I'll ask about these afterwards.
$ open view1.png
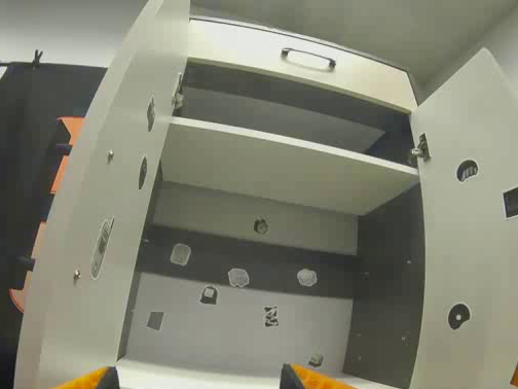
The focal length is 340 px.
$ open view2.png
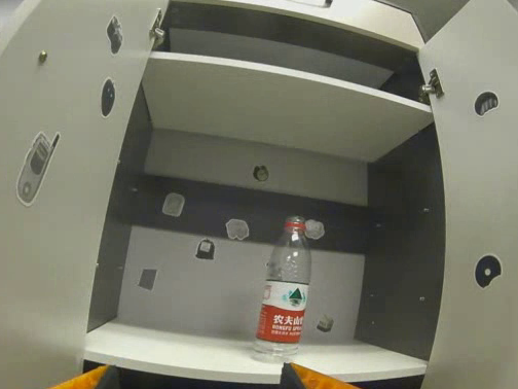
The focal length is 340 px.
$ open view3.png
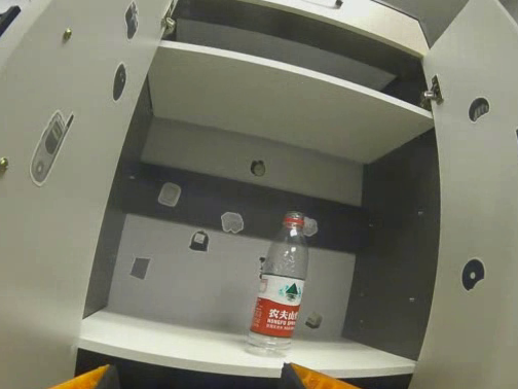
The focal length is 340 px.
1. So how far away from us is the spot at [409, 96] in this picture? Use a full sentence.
The spot at [409, 96] appears at a camera distance of 0.588 m.
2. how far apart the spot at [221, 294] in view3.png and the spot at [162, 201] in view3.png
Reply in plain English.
Straight-line distance, the spot at [221, 294] in view3.png to the spot at [162, 201] in view3.png: 0.252 m.
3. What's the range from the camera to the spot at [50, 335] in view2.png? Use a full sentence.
Looking through the camera, the spot at [50, 335] in view2.png is about 0.220 m away.
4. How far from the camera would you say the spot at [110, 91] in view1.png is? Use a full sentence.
The camera is separated from the spot at [110, 91] in view1.png by 0.198 m.
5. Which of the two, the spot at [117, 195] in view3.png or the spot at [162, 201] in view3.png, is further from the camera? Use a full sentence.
Between the spot at [117, 195] in view3.png and the spot at [162, 201] in view3.png, the more distant from the lens is the spot at [162, 201] in view3.png.
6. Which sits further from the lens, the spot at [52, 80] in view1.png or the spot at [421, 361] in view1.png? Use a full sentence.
From the camera's viewpoint, the farther of the spot at [421, 361] in view1.png and the spot at [52, 80] in view1.png is the spot at [52, 80] in view1.png.
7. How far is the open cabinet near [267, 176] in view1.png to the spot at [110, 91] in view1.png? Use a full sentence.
A straight line from the open cabinet near [267, 176] in view1.png to the spot at [110, 91] in view1.png would be 0.469 m long.
